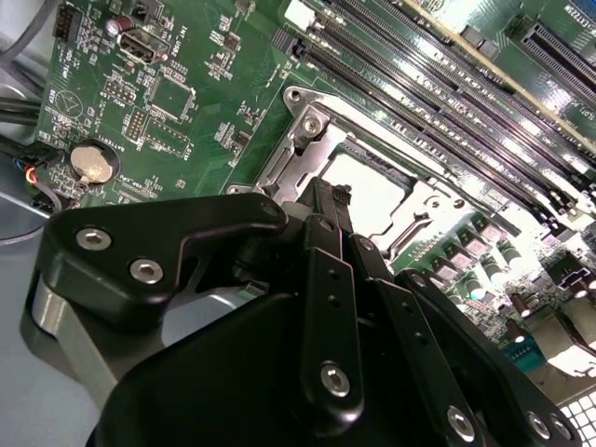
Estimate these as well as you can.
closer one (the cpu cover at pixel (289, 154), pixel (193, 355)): pixel (193, 355)
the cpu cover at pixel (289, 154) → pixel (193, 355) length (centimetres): 11.4
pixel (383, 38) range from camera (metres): 0.138
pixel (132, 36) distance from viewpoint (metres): 0.136
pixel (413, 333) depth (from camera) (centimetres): 8.5
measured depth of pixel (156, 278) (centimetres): 7.0
